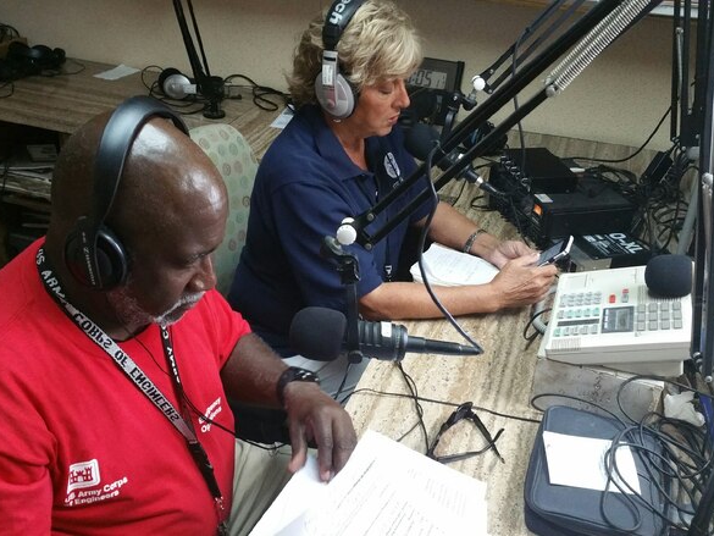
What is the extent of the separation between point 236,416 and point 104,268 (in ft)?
1.89

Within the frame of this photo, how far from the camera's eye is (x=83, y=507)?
0.95 m

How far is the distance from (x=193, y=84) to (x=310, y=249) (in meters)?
1.28

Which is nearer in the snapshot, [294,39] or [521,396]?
[521,396]

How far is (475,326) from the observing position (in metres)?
1.44

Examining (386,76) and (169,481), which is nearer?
(169,481)

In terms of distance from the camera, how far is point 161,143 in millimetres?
830

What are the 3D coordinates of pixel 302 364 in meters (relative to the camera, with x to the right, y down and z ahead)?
(-0.12, 0.21, 1.58)

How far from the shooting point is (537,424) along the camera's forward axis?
3.86 ft

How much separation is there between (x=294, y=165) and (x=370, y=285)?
29 cm

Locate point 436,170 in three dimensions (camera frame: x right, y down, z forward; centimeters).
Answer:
(9, -12, 85)

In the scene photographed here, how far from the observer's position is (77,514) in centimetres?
95

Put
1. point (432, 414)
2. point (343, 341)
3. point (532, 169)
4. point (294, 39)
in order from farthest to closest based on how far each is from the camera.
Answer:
point (294, 39) > point (532, 169) > point (432, 414) > point (343, 341)

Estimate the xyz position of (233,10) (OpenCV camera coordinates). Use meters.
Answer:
(-0.44, -0.92, 2.52)

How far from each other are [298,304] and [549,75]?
98cm

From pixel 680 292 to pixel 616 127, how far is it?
1.34 meters

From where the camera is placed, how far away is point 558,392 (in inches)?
47.8

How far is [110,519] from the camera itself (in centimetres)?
99

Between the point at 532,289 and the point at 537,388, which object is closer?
the point at 537,388

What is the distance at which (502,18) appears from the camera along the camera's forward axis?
2298 millimetres

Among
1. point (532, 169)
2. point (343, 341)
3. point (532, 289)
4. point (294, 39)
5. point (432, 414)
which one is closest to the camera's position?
point (343, 341)

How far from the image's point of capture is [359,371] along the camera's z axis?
1647 millimetres

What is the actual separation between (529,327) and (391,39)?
0.65m
